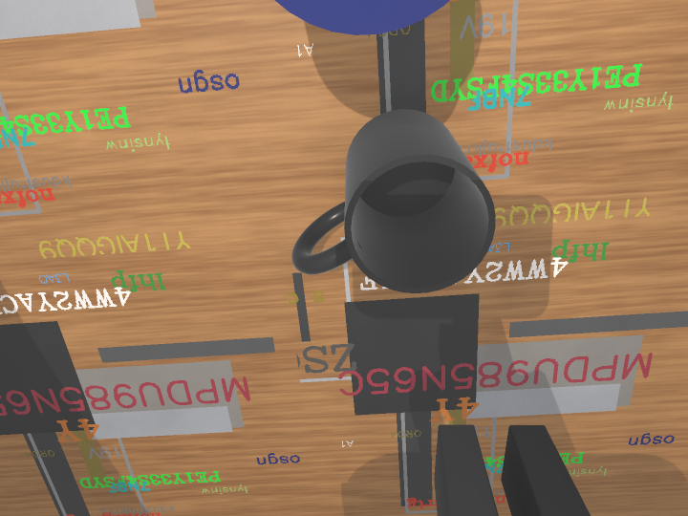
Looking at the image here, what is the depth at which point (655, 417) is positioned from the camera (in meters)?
0.403

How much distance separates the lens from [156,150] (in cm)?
31.9

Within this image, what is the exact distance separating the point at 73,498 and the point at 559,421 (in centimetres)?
38.5

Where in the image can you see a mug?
(405, 208)

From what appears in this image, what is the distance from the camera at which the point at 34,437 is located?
418 millimetres

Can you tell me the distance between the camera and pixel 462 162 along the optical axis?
230mm

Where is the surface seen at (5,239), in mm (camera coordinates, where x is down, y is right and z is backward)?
(-12, -210, -345)

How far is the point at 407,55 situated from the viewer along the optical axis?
294mm

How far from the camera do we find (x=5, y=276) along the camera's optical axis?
0.357 meters

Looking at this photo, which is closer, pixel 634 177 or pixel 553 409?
pixel 634 177

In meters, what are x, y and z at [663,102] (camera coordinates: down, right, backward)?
(-0.085, 0.175, -0.304)

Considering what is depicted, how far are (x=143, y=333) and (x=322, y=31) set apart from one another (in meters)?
0.227

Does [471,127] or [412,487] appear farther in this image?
[412,487]

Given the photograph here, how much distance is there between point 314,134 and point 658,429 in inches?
12.99

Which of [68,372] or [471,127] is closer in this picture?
[471,127]

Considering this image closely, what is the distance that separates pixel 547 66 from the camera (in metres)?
0.296

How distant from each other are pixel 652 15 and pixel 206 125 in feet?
0.792

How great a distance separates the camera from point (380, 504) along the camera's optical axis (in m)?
0.447
